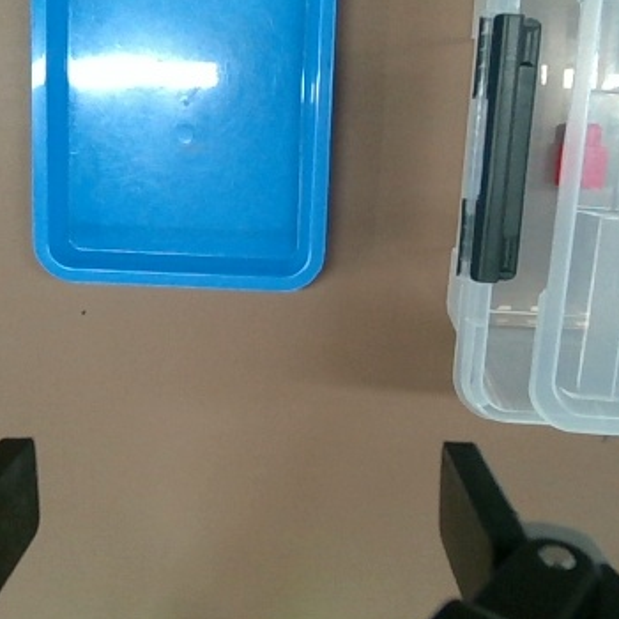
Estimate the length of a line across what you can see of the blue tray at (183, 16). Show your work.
Physical size ≈ 26.4 cm
Opposite edges: (31, 90), (330, 99)
Size in pixels = √((330 - 31)² + (99 - 90)²) = 299 px
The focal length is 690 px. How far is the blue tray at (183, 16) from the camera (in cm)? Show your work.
Depth = focal length × physical size / size in pixels = 690 × 26.4 / 299 = 60.9 cm
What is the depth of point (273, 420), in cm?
66.5
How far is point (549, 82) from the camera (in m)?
0.616
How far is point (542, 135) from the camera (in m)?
0.623
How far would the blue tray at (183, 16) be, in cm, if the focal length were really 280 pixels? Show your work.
Depth = focal length × physical size / size in pixels = 280 × 26.4 / 299 = 24.7 cm
